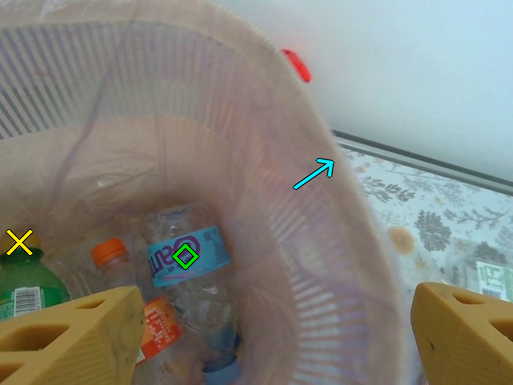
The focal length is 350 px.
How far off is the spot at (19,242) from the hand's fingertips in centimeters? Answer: 30.4
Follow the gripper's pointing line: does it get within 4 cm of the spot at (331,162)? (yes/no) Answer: yes
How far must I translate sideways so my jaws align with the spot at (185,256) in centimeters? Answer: 7.8 to the left
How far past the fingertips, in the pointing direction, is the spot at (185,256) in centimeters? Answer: 17.5
